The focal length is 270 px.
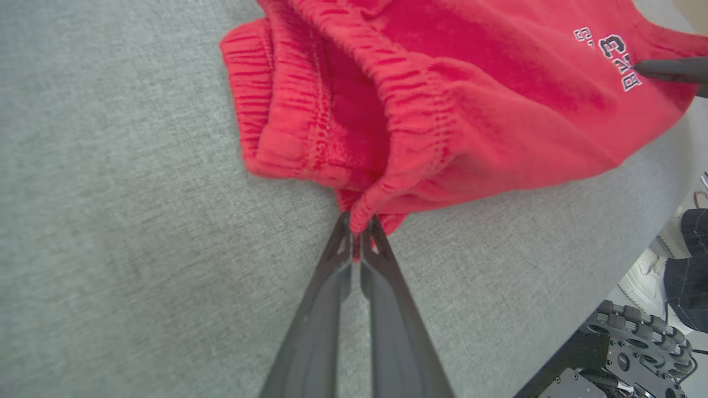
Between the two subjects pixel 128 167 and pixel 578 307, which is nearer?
pixel 128 167

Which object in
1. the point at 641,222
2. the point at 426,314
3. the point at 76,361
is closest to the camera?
the point at 76,361

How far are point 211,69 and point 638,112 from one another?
0.252 m

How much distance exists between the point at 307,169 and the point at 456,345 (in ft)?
0.290

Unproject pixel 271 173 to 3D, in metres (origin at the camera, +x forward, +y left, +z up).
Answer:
(0.093, 0.028, 0.006)

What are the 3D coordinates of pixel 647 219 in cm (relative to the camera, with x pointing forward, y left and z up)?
(16.4, -18.8, -1.8)

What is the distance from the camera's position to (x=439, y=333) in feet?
0.338

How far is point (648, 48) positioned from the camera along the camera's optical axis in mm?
202

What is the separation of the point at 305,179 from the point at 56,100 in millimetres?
89

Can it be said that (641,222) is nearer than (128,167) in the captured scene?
No

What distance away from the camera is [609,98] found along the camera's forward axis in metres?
0.157

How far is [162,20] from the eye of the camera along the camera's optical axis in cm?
10.6

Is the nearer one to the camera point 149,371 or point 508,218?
point 149,371

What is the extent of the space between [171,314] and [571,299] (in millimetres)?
167

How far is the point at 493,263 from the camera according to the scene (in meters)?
0.118

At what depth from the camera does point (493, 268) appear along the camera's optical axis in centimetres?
11.7

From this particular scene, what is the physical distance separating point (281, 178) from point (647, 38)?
312 millimetres

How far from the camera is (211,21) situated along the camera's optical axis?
111 mm

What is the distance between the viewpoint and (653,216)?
167 millimetres

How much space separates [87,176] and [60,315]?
0.041 meters

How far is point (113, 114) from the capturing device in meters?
0.090

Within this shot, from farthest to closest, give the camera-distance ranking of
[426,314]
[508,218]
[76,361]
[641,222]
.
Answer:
[641,222] > [508,218] > [426,314] > [76,361]

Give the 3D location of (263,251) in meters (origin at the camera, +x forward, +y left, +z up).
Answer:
(0.091, 0.030, -0.020)
